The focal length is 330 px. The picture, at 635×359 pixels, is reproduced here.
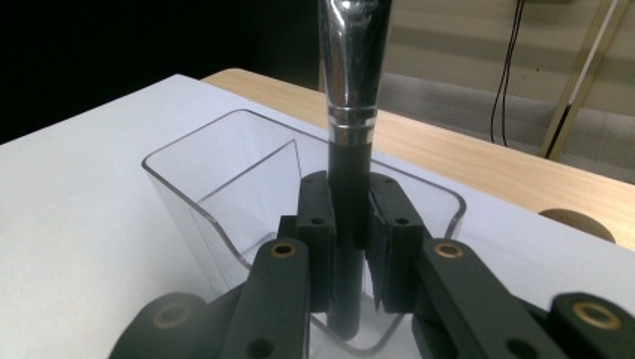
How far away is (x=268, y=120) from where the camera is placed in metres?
0.166

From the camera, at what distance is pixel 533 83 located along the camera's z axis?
1140 mm

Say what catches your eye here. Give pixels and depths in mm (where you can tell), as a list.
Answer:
- handle (348,217): 92 mm
- clear walls (225,186)

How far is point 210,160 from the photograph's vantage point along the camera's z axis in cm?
17.2

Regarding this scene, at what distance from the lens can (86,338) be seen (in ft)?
0.623

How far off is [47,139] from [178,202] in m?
0.378

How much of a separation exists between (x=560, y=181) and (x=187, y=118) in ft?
1.289

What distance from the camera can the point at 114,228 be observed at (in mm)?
261

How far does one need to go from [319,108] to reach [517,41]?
1022 millimetres

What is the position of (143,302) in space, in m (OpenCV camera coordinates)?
(-0.110, 0.079, 0.205)

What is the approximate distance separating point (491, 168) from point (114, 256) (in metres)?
0.326

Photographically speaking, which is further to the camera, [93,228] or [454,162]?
[454,162]

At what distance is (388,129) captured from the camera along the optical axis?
1.213 ft

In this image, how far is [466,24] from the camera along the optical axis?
1.162m

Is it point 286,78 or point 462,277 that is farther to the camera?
point 286,78

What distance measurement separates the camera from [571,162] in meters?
1.250

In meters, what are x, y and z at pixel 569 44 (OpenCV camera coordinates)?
(0.800, -0.426, 1.021)
